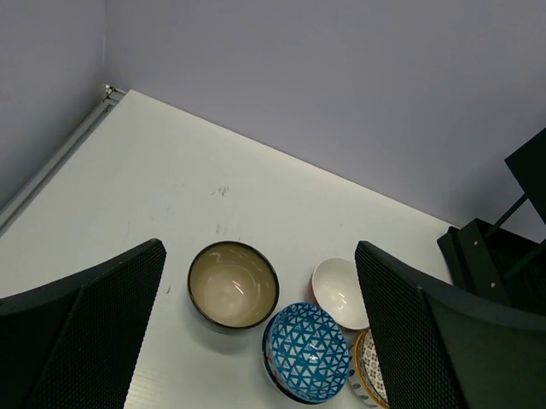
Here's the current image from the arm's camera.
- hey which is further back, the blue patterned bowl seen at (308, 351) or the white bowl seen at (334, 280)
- the white bowl
